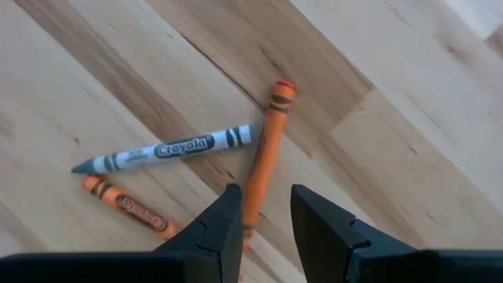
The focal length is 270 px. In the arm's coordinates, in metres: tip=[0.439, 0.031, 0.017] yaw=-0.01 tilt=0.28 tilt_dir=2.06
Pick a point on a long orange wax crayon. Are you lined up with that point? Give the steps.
Long orange wax crayon: pixel (266, 149)
Spot straight below the gripper: (272, 184)
Error right in the image ≈ -0.003 m
Error up in the image ≈ 0.017 m
Image right, in the arm's axes = (cos(yaw), sin(yaw)) = (cos(-0.01), sin(-0.01)) = (1.000, -0.010)
Image up, in the arm's axes = (-sin(yaw), cos(yaw)) = (0.010, 1.000)
Move = error right × image right + error up × image up = -0.003 × (1.000, -0.010) + 0.017 × (0.010, 1.000) = (-0.003, 0.017) m
Target = tip + move = (0.439, 0.031) + (-0.003, 0.017) = (0.436, 0.048) m
Length of the move = √((-0.003)² + 0.017²) = 0.017 m
Lined up (within 0.02 m)? 0.017 < 0.02, so yes
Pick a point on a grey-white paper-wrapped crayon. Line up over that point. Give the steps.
Grey-white paper-wrapped crayon: pixel (169, 149)
Spot straight below the gripper: (272, 184)
Error right in the image ≈ -0.048 m
Error up in the image ≈ 0.017 m
Image right, in the arm's axes = (cos(yaw), sin(yaw)) = (cos(-0.01), sin(-0.01)) = (1.000, -0.010)
Image up, in the arm's axes = (-sin(yaw), cos(yaw)) = (0.010, 1.000)
Move = error right × image right + error up × image up = -0.048 × (1.000, -0.010) + 0.017 × (0.010, 1.000) = (-0.048, 0.017) m
Target = tip + move = (0.439, 0.031) + (-0.048, 0.017) = (0.391, 0.048) m
Length of the move = √((-0.048)² + 0.017²) = 0.051 m
Already lined up (within 0.02 m)? 0.051 ≥ 0.02, so no
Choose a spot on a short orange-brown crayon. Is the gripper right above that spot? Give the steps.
Short orange-brown crayon: pixel (128, 204)
Spot straight below the gripper: (272, 184)
Error right in the image ≈ -0.071 m
Error up in the image ≈ -0.012 m
Image right, in the arm's axes = (cos(yaw), sin(yaw)) = (cos(-0.01), sin(-0.01)) = (1.000, -0.010)
Image up, in the arm's axes = (-sin(yaw), cos(yaw)) = (0.010, 1.000)
Move = error right × image right + error up × image up = -0.071 × (1.000, -0.010) + (-0.012) × (0.010, 1.000) = (-0.071, -0.011) m
Target = tip + move = (0.439, 0.031) + (-0.071, -0.011) = (0.368, 0.020) m
Length of the move = √((-0.071)² + (-0.011)²) = 0.072 m
Lined up (within 0.02 m)? 0.072 ≥ 0.02, so no
